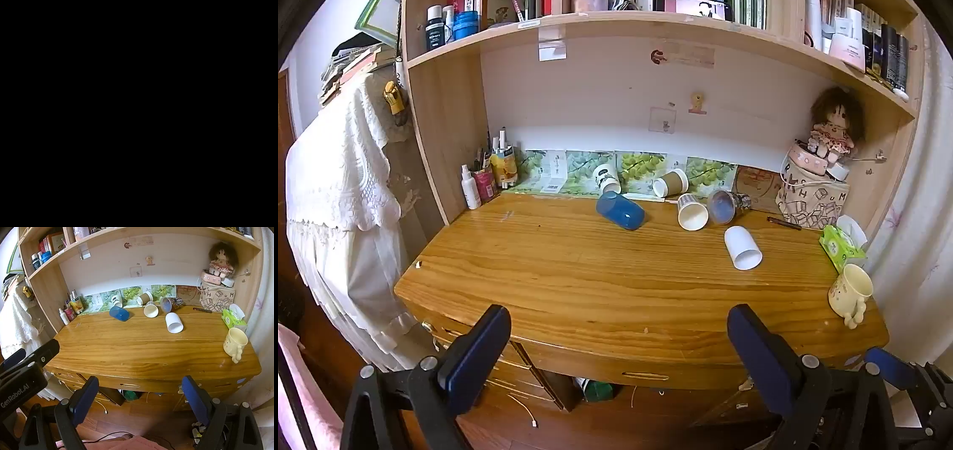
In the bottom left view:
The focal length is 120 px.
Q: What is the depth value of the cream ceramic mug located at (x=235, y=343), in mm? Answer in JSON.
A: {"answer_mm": 291}
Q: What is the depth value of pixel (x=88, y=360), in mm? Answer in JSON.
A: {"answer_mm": 449}
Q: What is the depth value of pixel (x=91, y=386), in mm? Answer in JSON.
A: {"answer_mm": 94}
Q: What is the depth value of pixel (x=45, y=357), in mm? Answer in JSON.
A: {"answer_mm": 87}
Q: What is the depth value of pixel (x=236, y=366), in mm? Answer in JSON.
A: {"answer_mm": 301}
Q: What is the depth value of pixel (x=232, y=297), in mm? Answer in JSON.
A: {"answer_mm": 444}
